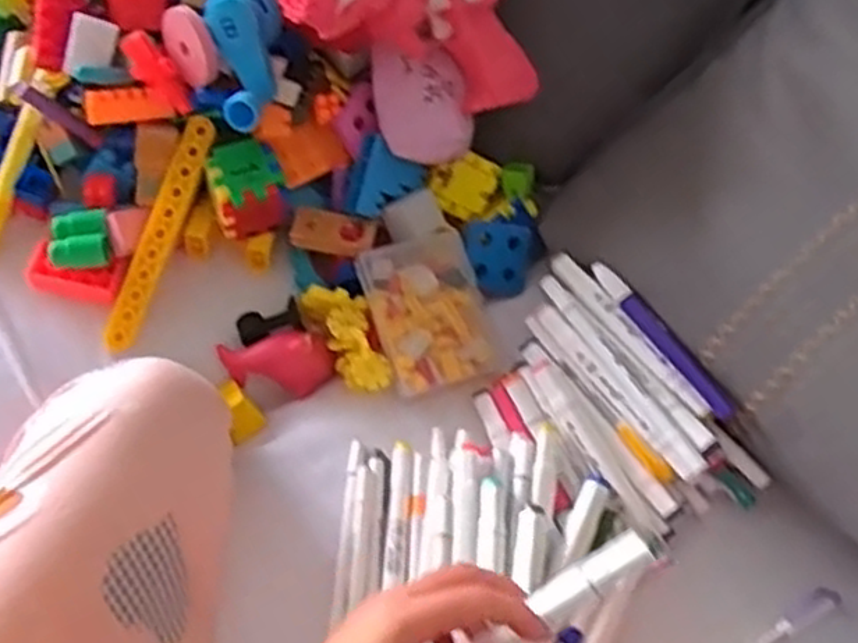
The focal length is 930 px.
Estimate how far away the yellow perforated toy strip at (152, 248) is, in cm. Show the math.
Edges: (206, 117), (115, 355)
Actual size across the view ≈ 18.5 cm
Apparent size = √((206 - 115)² + (355 - 117)²) = 255 px
Depth = focal length × actual size / apparent size = 930 × 18.5 / 255 = 67.5 cm
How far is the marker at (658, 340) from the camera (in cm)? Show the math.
Edges: (593, 264), (735, 416)
Actual size across the view ≈ 13.6 cm
Apparent size = √((735 - 593)² + (416 - 264)²) = 208 px
Depth = focal length × actual size / apparent size = 930 × 13.6 / 208 = 60.8 cm
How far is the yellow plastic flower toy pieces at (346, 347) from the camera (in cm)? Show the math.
Edges: (317, 285), (383, 393)
Actual size across the view ≈ 9.1 cm
Apparent size = √((383 - 317)² + (393 - 285)²) = 127 px
Depth = focal length × actual size / apparent size = 930 × 9.1 / 127 = 66.6 cm
